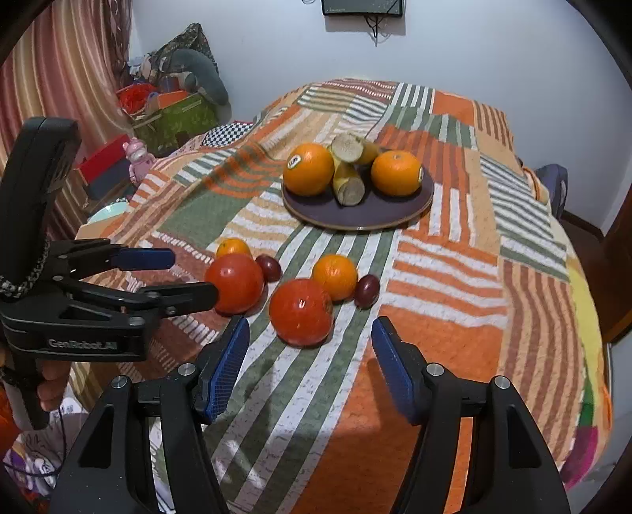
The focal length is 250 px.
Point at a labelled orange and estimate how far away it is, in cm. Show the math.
Pixel: (336, 273)
Edge pixels: (320, 258), (353, 292)
Apparent size = sqrt((353 - 320)^2 + (292 - 258)^2) = 47 px
Real size: about 3.7 cm
Distance from the camera = focal length * real size / apparent size = 250 * 3.7 / 47 = 19.7 cm
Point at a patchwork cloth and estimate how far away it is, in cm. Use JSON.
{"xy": [484, 280], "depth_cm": 19.1}
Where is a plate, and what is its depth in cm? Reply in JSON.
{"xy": [378, 211], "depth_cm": 26.2}
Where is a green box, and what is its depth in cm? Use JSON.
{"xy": [187, 118], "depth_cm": 118.8}
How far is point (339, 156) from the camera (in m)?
0.24
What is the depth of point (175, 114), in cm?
109.5
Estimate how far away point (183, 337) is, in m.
0.17
